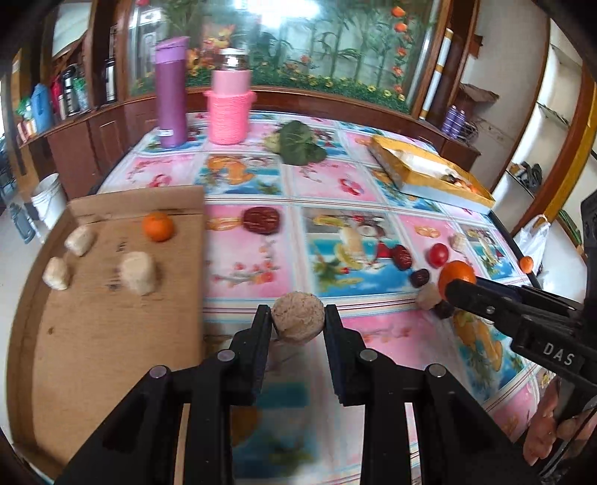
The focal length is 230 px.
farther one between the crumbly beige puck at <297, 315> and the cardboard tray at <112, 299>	cardboard tray
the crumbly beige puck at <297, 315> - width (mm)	26
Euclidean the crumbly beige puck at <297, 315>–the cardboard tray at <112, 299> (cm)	18
